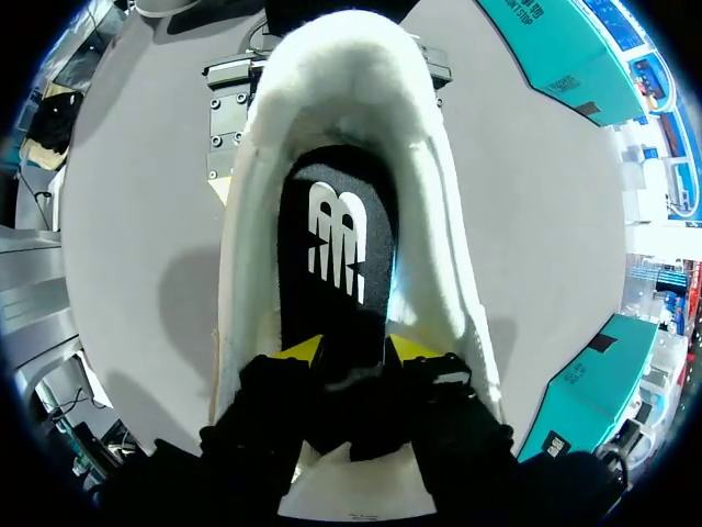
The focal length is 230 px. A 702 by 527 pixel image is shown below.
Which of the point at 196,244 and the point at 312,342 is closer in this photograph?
the point at 312,342

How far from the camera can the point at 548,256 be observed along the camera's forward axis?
18.5cm

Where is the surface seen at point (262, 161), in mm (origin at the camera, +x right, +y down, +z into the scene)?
(-28, -28, 63)

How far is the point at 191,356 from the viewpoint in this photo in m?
0.139

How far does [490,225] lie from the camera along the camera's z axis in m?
0.170

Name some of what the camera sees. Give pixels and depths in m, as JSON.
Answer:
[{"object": "black insole", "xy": [333, 236], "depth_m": 0.111}]

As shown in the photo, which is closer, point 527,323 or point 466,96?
point 466,96

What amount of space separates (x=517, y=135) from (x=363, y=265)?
0.210m

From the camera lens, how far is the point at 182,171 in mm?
130

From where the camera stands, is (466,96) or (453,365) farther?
(466,96)

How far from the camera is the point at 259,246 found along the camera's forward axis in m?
0.081

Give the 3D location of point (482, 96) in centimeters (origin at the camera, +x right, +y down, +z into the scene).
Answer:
(12.2, -15.2, 16.3)

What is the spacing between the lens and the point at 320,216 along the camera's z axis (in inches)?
4.31

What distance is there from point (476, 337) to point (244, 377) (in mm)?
82

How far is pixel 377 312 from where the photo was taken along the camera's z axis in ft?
0.372

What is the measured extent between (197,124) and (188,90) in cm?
4.6

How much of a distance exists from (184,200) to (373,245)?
0.455 feet

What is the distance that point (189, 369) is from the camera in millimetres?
139
